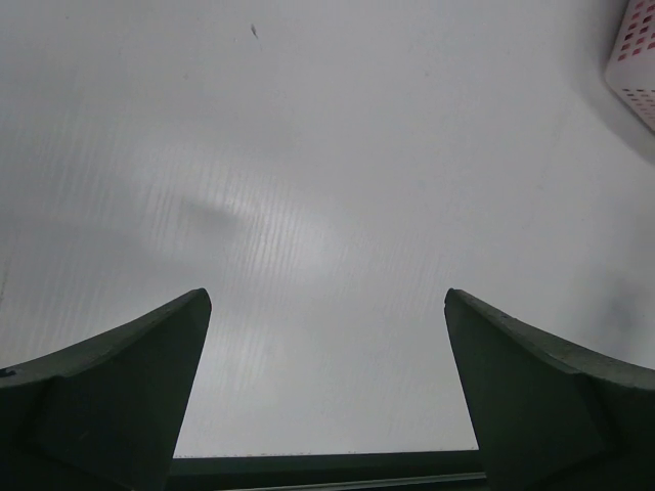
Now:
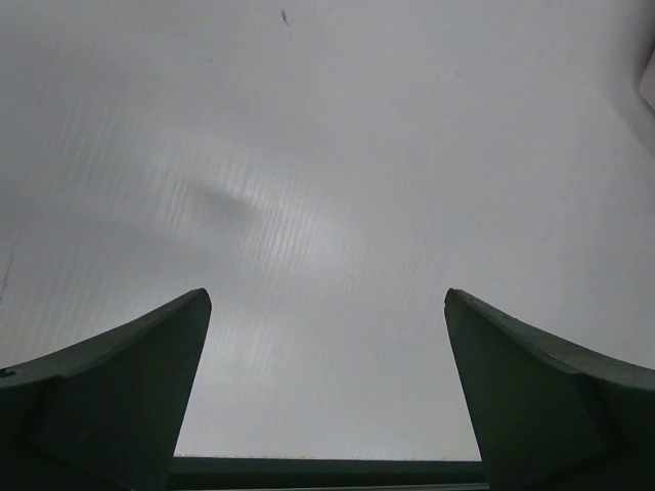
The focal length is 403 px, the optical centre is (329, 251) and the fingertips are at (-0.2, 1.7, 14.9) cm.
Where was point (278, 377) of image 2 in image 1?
[271, 377]
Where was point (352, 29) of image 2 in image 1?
[320, 37]
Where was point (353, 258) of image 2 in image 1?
[337, 257]
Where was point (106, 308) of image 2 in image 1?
[100, 319]
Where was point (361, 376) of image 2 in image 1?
[354, 373]
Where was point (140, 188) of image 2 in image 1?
[126, 202]
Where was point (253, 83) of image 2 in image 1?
[227, 94]
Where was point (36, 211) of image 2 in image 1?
[27, 228]
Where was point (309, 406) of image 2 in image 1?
[303, 404]
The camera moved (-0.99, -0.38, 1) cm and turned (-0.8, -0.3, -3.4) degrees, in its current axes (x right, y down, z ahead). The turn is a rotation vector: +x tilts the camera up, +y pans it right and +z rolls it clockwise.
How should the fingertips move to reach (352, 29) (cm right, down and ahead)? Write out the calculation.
Match in image 1: (320, 37)
Lens distortion: small
Corrected for the turn = (320, 37) rotated by (0.8, 0.3, 3.4) degrees = (335, 30)
Disparity in x = 335 - 352 = -17 px
Pixels from centre = 335 - 329 = 6 px
Depth = (focal length * move right - pixels from centre * move ahead) / disparity = (403 * (-0.99) - 6 * 1) / (-17) = (-398.97 - 6) / (-17) = -404.97 / (-17) = 23.8 cm
Right of the camera: about 1.4 cm
Down from the camera: about -13.3 cm
Offset = (right, down, depth) - fingertips = (1.4, -13.3, 23.8) - (-0.2, 1.7, 14.9) = (1.6, -15.0, 8.9) cm
Would closing now pinch that exact spot? no
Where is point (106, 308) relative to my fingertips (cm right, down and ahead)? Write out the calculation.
Match in image 1: (100, 319)
Lens distortion: small, but the shift is too small to rely on once the turn is undone
Depth by eye: about 21.2 cm
Right of the camera = (x - centre x) * depth / focal length = (106 - 329) * 21.2 / 403 = -11.7 cm
Down from the camera = (y - centre y) * depth / focal length = (308 - 251) * 21.2 / 403 = 3.0 cm
Offset = (right, down, depth) - fingertips = (-11.7, 3.0, 21.2) - (-0.2, 1.7, 14.9) = (-11.5, 1.3, 6.3) cm
Would closing now pinch that exact spot? no
